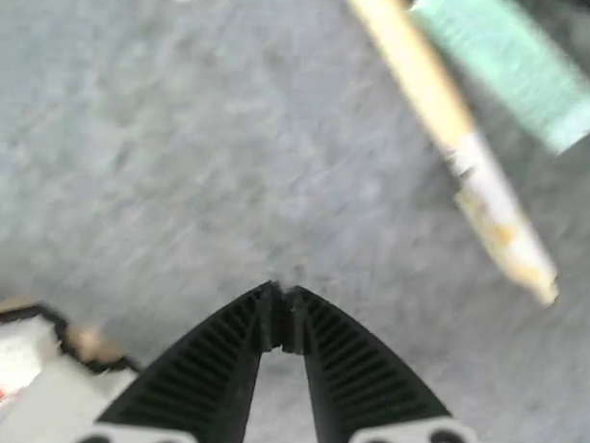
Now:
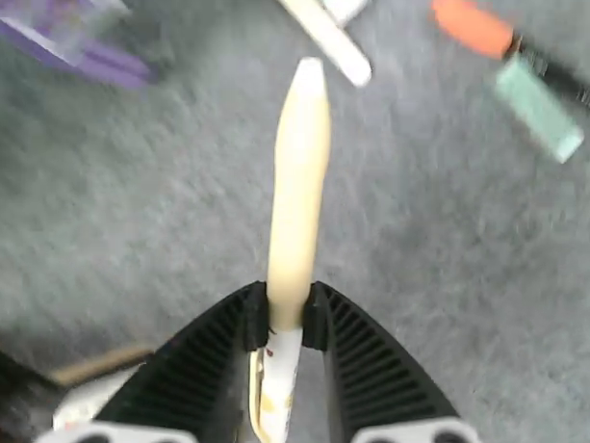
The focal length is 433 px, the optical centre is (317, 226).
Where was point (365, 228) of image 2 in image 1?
[248, 211]
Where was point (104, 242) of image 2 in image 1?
out of view
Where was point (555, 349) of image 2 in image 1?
[535, 385]
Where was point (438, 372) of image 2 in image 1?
hidden
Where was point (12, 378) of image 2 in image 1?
out of view
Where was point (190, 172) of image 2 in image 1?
[7, 125]
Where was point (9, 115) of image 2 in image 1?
out of view
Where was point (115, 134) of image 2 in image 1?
out of view
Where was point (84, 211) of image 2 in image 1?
out of view
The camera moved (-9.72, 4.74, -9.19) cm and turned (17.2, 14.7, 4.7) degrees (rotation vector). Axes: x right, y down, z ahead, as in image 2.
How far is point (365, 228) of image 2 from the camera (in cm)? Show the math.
Same point in image 1: (248, 211)
Lens distortion: small
Corrected for the turn = (248, 211) rotated by (-17.2, -14.7, -4.7) degrees = (125, 360)
Shift in x = 125 − 365 = -240 px
Pixels from centre = 125 − 317 = -192 px
Depth = (focal length × move right − pixels from centre × move ahead) ÷ shift = (433 × (-9.72) − (-192) × (-9.19)) ÷ (-240) = (-4208.76 − 1764.48) ÷ (-240) = -5973.24 ÷ (-240) = 24.9 cm
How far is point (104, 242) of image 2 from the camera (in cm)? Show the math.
Same point in image 1: out of view, so can't triangulate
Depth ≈ 23.5 cm
